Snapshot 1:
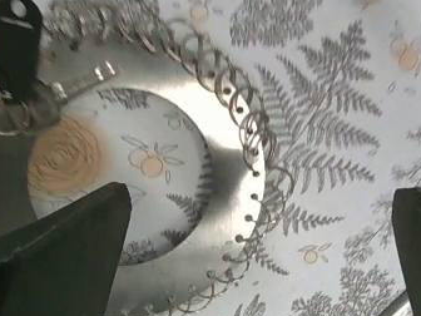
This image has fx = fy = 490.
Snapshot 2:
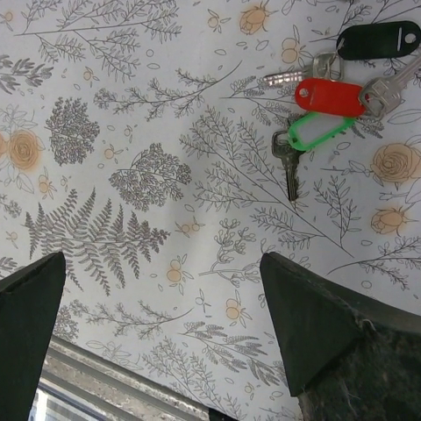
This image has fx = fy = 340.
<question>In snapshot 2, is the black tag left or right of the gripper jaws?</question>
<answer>Right.</answer>
